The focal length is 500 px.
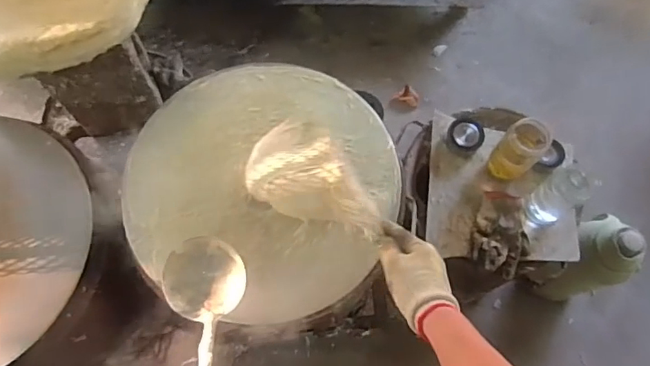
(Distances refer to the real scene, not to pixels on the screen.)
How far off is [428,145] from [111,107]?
720mm

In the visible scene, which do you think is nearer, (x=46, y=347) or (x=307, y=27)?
(x=46, y=347)

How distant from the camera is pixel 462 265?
3.246 ft

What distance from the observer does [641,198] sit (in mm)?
1617

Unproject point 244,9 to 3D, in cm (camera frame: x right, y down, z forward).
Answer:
(-27.4, -59.1, 170.8)

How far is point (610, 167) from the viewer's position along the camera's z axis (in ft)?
5.364

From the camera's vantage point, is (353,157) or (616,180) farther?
(616,180)

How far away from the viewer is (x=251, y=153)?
2.402 ft

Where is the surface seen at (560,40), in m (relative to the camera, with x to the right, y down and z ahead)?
(0.798, -0.485, 1.698)

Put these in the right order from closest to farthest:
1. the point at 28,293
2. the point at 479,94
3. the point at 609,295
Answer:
the point at 28,293 → the point at 609,295 → the point at 479,94

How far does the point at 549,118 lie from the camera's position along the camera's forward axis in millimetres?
1759

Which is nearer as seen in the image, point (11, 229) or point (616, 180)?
point (11, 229)

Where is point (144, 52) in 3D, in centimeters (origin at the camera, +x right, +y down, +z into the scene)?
(-44.6, -32.2, 123.2)

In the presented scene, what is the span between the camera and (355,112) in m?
0.765

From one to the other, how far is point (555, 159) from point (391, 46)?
1021 mm

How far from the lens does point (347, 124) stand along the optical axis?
75.7 centimetres

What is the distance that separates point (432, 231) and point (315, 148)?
401mm

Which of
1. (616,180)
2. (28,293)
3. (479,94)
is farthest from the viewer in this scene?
(479,94)

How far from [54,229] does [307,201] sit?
36.1cm

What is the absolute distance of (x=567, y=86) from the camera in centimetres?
170.4

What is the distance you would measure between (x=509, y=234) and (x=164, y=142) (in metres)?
0.663

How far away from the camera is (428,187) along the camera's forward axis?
1077 mm

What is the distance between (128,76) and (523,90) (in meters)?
1.336
